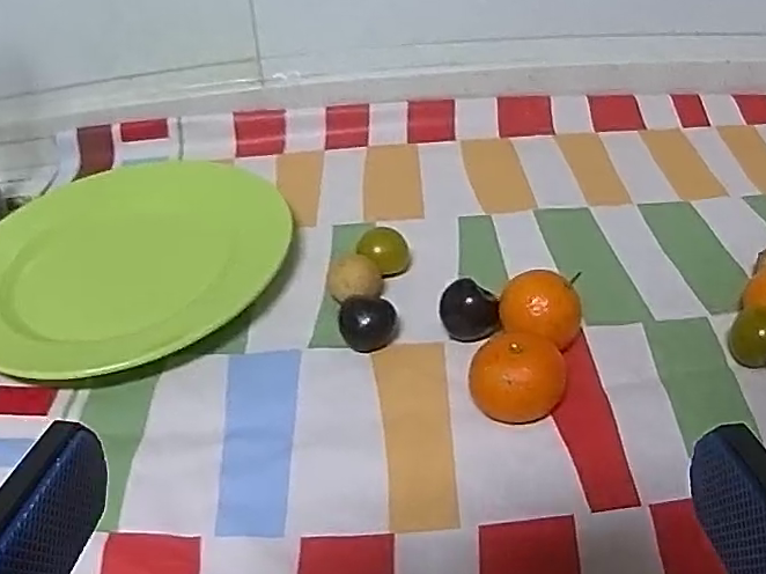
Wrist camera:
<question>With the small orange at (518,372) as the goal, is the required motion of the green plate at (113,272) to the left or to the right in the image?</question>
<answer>right</answer>
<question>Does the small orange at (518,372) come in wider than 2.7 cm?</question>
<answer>Yes.</answer>
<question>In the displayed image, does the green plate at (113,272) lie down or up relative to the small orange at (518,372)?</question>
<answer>up</answer>
